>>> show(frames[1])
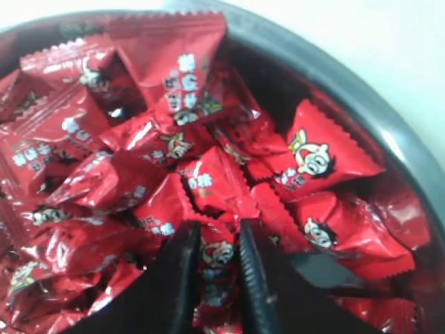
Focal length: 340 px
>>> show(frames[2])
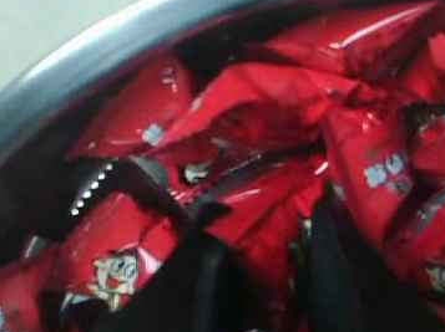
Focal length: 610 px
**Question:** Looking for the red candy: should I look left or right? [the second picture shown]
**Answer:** Left.

